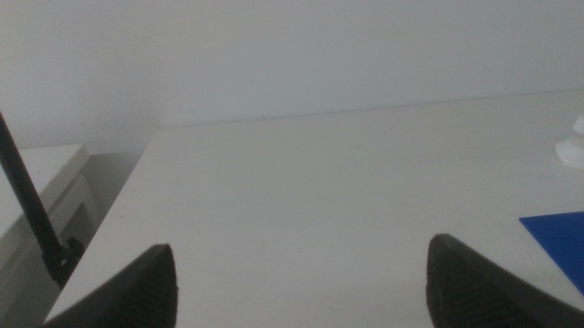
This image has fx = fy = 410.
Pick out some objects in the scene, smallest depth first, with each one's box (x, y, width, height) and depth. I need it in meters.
blue flat sheet: [520, 212, 64, 83]; 0.349 m
black pole: [0, 112, 83, 176]; 0.430 m
white cabinet: [0, 145, 101, 182]; 0.458 m

